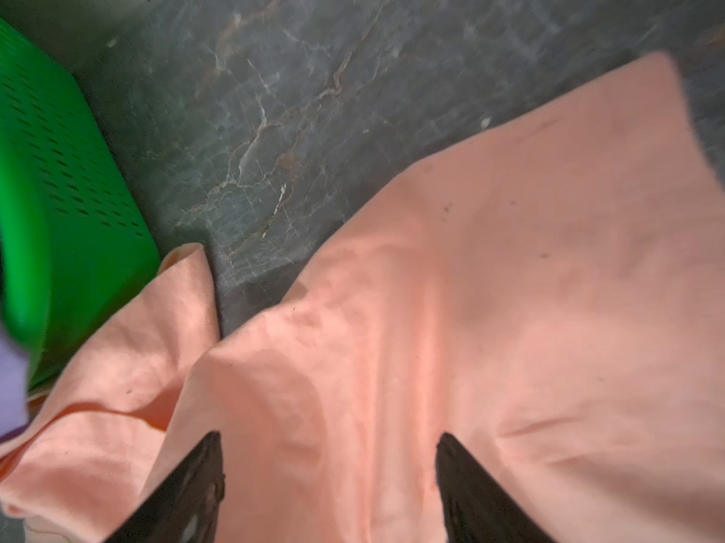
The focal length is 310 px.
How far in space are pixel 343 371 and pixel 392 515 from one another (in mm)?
64

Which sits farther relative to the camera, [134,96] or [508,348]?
[134,96]

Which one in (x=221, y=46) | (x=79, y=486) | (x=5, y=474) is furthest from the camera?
(x=221, y=46)

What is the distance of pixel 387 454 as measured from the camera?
14.8cm

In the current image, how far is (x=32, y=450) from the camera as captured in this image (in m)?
0.133

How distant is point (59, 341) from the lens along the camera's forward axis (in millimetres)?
126

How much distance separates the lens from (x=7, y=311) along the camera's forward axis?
0.096 metres

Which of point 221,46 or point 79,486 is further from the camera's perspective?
point 221,46

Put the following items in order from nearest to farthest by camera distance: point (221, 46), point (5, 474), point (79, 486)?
point (5, 474)
point (79, 486)
point (221, 46)

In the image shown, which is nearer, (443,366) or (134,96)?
(443,366)

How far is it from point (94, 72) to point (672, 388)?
37.9 cm

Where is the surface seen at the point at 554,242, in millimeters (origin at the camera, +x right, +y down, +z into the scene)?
(85, -12, 146)

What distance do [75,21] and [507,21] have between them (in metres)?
0.289

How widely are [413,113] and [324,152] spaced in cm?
5.0

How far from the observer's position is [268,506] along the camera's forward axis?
131mm

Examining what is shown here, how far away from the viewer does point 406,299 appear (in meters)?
0.160

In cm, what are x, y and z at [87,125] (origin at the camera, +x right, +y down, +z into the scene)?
(-18.9, -9.5, 19.1)

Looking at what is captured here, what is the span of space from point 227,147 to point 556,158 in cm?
17.7

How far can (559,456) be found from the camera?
146 mm

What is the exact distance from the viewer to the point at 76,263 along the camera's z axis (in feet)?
0.448

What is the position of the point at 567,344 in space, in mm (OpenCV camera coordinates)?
(89, 30, 145)

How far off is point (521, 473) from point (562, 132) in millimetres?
146

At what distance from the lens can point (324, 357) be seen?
0.165 metres
